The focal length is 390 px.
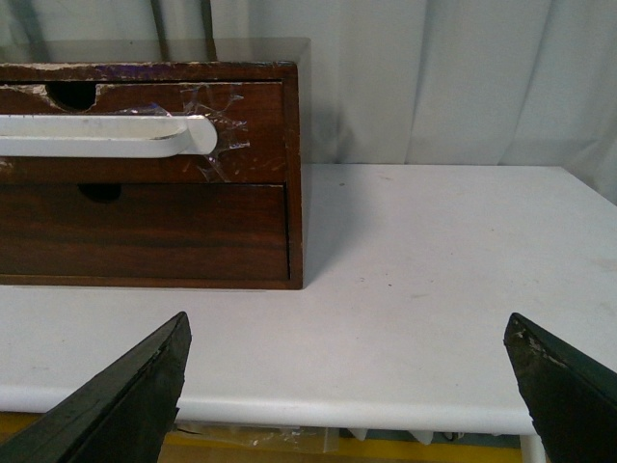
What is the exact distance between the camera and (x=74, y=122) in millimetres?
293

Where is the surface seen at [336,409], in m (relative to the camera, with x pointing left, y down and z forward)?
(-0.020, 0.125, 0.276)

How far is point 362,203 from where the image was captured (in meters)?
0.551

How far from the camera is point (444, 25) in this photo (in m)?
0.539

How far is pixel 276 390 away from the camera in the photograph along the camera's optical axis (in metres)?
0.288

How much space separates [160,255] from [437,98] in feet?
1.552

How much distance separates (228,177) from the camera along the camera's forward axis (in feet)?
1.043

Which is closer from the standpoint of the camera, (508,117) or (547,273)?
(547,273)

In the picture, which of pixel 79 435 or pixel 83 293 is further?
pixel 83 293

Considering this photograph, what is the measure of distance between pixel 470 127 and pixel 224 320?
0.504m

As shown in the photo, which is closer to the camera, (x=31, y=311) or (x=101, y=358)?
(x=101, y=358)

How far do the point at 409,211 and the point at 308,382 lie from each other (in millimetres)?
309

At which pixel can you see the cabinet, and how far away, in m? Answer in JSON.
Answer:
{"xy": [145, 231], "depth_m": 0.351}

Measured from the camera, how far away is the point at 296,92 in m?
0.283

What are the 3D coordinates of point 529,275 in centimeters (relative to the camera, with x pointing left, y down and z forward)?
(-23.6, 4.2, 40.8)

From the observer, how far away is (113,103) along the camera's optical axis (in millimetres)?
290

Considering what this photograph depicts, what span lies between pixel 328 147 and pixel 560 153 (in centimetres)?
39.0

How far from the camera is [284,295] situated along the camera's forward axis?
0.379m
